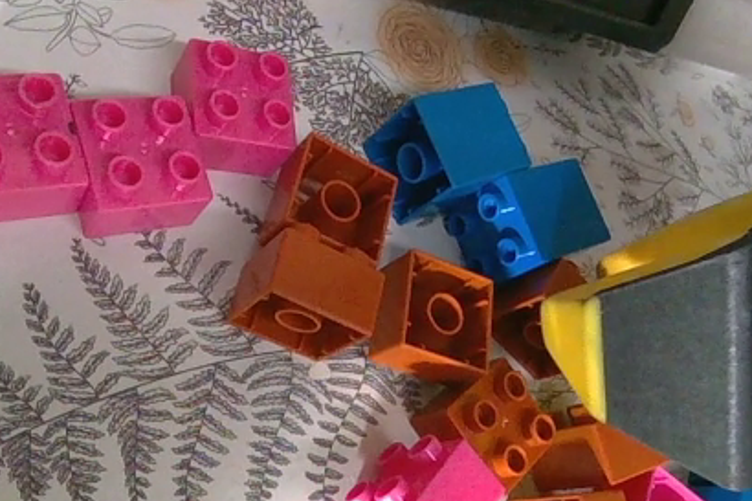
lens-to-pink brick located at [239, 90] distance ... 20.6 cm
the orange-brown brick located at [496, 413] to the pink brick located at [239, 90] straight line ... 12.1 cm
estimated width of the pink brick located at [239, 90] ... 2.9 cm
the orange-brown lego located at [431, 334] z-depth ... 21.4 cm
